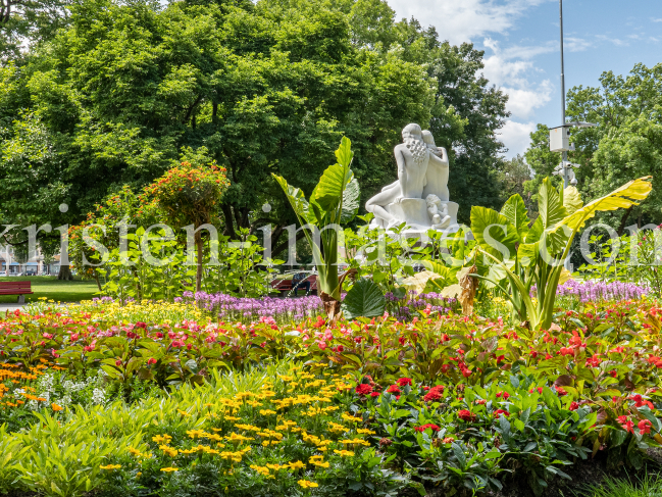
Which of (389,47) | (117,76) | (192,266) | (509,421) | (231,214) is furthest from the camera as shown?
(389,47)

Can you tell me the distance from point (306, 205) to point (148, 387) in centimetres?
414

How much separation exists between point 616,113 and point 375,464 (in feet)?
128

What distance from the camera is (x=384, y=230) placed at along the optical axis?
392 inches

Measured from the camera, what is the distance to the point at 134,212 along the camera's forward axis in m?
12.5

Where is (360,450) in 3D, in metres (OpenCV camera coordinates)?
(0.16, 1.09, 3.28)

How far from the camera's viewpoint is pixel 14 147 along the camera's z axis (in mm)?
18077

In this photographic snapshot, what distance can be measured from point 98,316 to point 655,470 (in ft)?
20.3

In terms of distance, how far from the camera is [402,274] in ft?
30.5

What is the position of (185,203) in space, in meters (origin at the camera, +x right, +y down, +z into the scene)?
(-2.58, -0.80, 10.75)

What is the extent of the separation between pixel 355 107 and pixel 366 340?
61.9 feet

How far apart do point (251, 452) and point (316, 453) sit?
361 mm

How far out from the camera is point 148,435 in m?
3.33

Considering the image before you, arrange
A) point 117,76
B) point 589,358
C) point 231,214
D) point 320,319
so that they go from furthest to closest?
point 231,214 → point 117,76 → point 320,319 → point 589,358

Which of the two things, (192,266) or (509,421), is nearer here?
(509,421)

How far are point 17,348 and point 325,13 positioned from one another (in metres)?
20.1

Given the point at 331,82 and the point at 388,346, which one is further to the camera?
the point at 331,82

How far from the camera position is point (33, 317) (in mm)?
6559

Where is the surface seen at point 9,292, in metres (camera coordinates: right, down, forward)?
(-9.28, 1.26, 17.61)

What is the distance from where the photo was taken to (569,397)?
3.63m

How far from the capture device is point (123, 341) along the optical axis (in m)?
4.78

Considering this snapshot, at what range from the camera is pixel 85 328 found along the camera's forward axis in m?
5.65

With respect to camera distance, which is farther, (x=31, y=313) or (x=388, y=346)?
(x=31, y=313)
